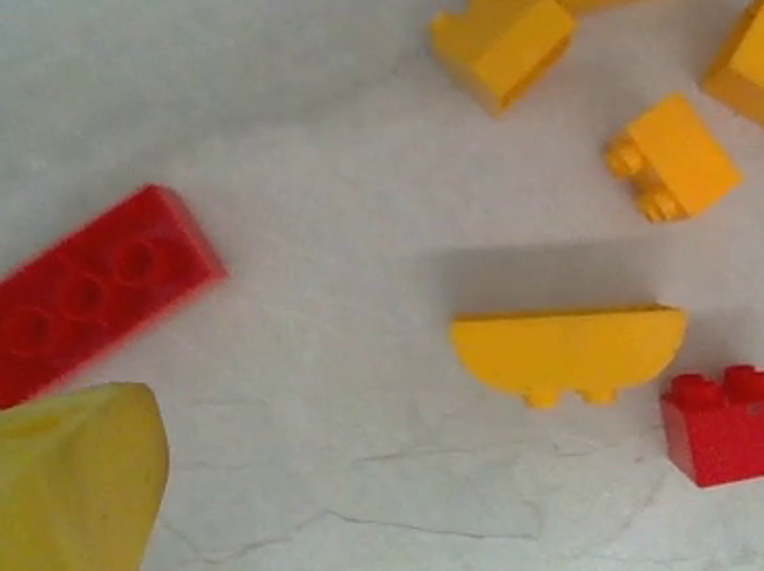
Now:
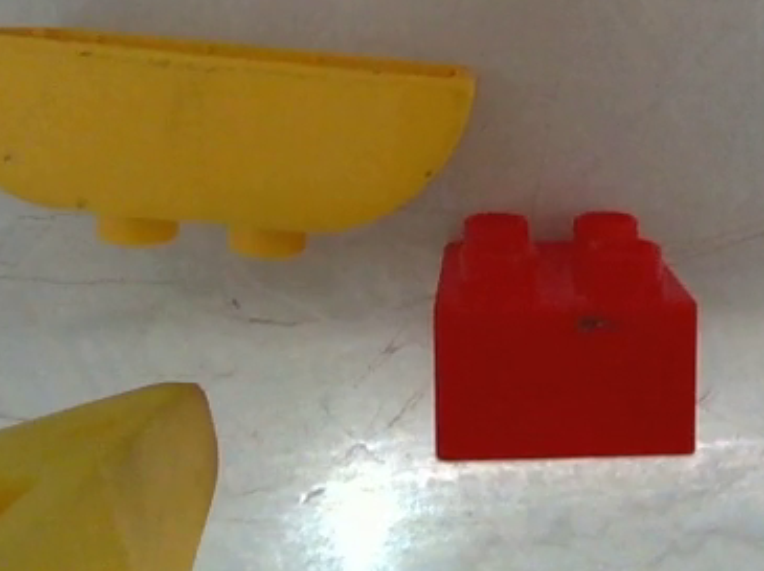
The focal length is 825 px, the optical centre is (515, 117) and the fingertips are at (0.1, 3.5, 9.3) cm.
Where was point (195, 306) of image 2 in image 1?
[536, 452]
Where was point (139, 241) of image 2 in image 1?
[547, 404]
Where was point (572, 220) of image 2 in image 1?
[722, 372]
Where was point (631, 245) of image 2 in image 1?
[760, 373]
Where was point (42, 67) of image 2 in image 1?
[506, 330]
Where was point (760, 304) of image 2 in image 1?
out of view
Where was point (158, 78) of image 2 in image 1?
[556, 328]
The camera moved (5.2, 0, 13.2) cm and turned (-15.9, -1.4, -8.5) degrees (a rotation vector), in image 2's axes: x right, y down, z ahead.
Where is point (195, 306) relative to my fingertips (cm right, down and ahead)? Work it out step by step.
In image 1: (536, 452)
Lens distortion: small
Without the rotation = (536, 452) rotated by (15.9, 1.4, 8.5) degrees = (524, 208)
Shift in x = 524 − 195 = 329 px
Pixels from centre = 524 − 515 = 9 px
Depth = (focal length × move right − pixels from centre × move ahead) ÷ shift = (825 × 5.2 − 9 × 13.2) ÷ 329 = (4290 − 118.8) ÷ 329 = 4171.2 ÷ 329 = 12.7 cm
Right of the camera = (x − centre x) × depth ÷ focal length = (195 − 515) × 12.7 ÷ 825 = -4.9 cm
Down from the camera = (y − centre y) × depth ÷ focal length = (306 − 117) × 12.7 ÷ 825 = 2.9 cm
From the fingertips = (right, down, depth) − fingertips = (-4.9, 2.9, 12.7) − (0.1, 3.5, 9.3) = (-5.0, -0.6, 3.4) cm
Between the fingers? no
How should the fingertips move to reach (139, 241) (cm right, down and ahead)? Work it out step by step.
In image 1: (547, 404)
Lens distortion: small
Without the rotation = (547, 404) rotated by (15.9, 1.4, 8.5) degrees = (541, 168)
Shift in x = 541 − 139 = 402 px
Pixels from centre = 541 − 515 = 26 px
Depth = (focal length × move right − pixels from centre × move ahead) ÷ shift = (825 × 5.2 − 26 × 13.2) ÷ 402 = (4290 − 343.2) ÷ 402 = 3946.8 ÷ 402 = 9.8 cm
Right of the camera = (x − centre x) × depth ÷ focal length = (139 − 515) × 9.8 ÷ 825 = -4.5 cm
Down from the camera = (y − centre y) × depth ÷ focal length = (241 − 117) × 9.8 ÷ 825 = 1.5 cm
From the fingertips = (right, down, depth) − fingertips = (-4.5, 1.5, 9.8) − (0.1, 3.5, 9.3) = (-4.6, -2.0, 0.5) cm
Between the fingers? maybe
